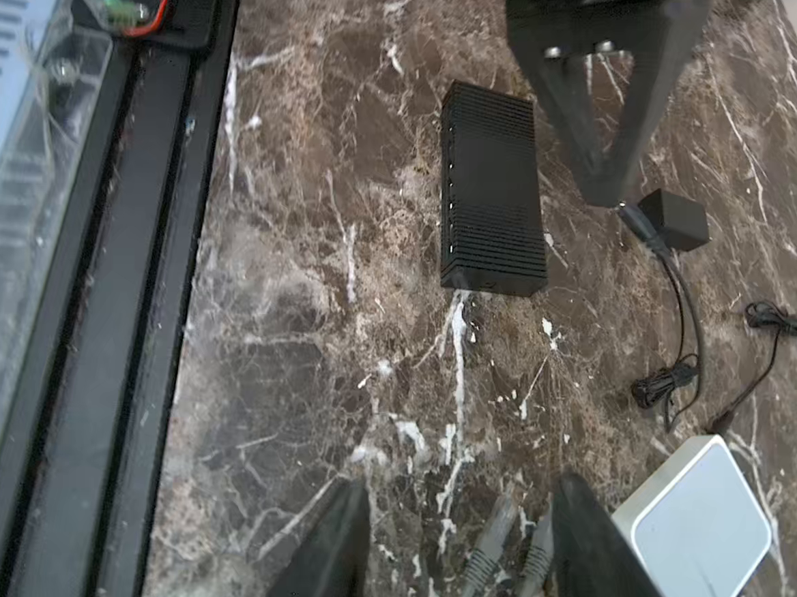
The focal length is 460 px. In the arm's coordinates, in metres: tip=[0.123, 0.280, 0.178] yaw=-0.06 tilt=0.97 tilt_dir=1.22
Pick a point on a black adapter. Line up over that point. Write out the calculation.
Black adapter: pixel (676, 219)
Where the gripper would land: (328, 487)
Offset right in the image ≈ 0.251 m
Offset up in the image ≈ 0.178 m
Image right, in the arm's axes = (cos(yaw), sin(yaw)) = (cos(-0.06), sin(-0.06)) = (0.998, -0.060)
Image up, in the arm's axes = (-sin(yaw), cos(yaw)) = (0.060, 0.998)
Move = offset right · image right + offset up · image up = 0.251 · (0.998, -0.060) + 0.178 · (0.060, 0.998) = (0.261, 0.163) m
Target = tip + move = (0.123, 0.280) + (0.261, 0.163) = (0.384, 0.443) m
Length of the move = √(0.261² + 0.163²) = 0.308 m
Already lined up (within 0.02 m)? 0.308 ≥ 0.02, so no
